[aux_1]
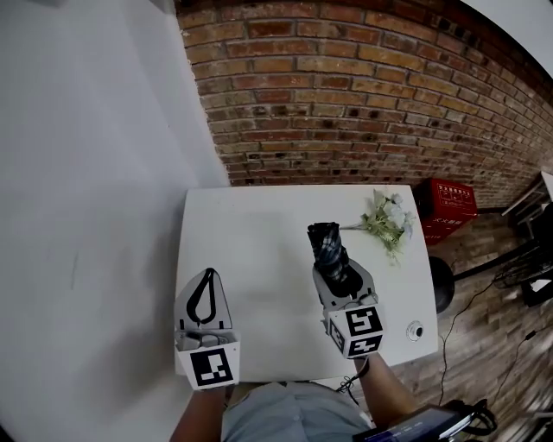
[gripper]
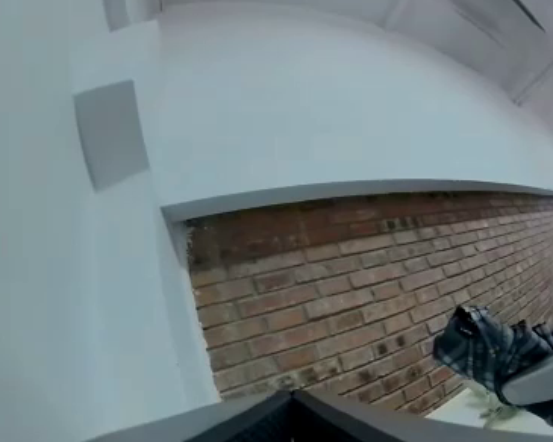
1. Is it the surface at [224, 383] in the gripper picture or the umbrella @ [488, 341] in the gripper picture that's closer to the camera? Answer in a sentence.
The umbrella @ [488, 341] in the gripper picture is nearer the lens.
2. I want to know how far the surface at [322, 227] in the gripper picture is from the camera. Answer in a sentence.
I'd say 77.6 centimetres.
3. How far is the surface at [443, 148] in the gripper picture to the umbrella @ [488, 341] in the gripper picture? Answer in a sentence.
It's about 105.5 centimetres.
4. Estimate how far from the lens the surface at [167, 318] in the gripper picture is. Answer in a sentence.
It's roughly 38.6 centimetres from the lens.
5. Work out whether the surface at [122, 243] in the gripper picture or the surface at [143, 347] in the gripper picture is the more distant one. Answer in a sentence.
It's the surface at [122, 243] in the gripper picture.
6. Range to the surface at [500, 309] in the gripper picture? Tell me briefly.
73.9 centimetres or so.
